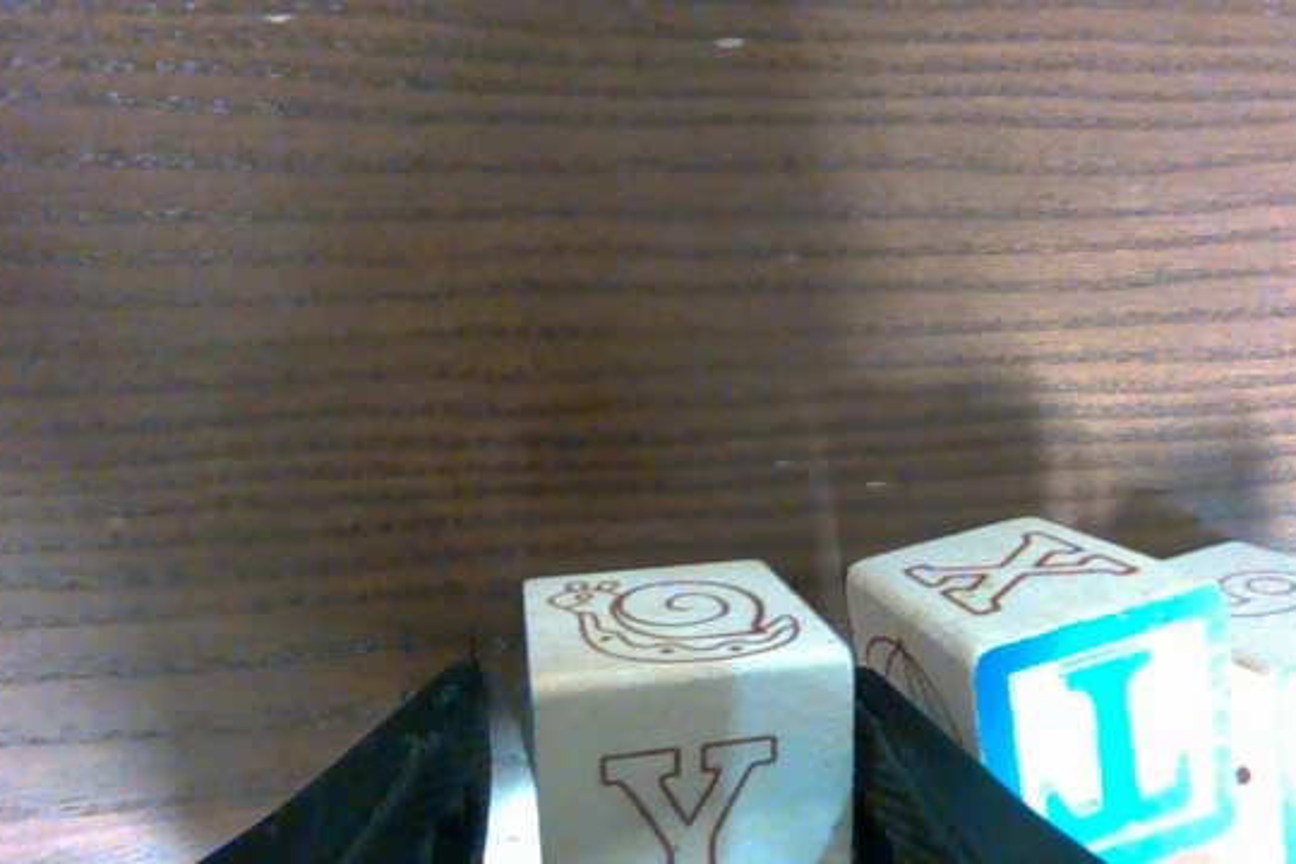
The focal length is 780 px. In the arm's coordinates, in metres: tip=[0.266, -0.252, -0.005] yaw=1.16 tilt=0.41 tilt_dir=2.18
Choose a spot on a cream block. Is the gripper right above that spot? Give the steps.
Cream block: at (687, 718)
Where the gripper would land: (653, 707)
Error right in the image ~ -0.001 m
Error up in the image ~ 0.008 m
Image right, in the arm's axes = (cos(yaw), sin(yaw)) = (cos(1.16), sin(1.16)) = (0.399, 0.917)
Image up, in the arm's axes = (-sin(yaw), cos(yaw)) = (-0.917, 0.399)
Move = error right * image right + error up * image up = -0.001 * (0.399, 0.917) + 0.008 * (-0.917, 0.399) = (-0.008, 0.002) m
New position = tip + move = (0.266, -0.252) + (-0.008, 0.002) = (0.258, -0.250) m
Distance to move = sqrt((-0.008)**2 + 0.002**2) = 0.008 m
Lined up (within 0.02 m)? 0.008 < 0.02, so yes
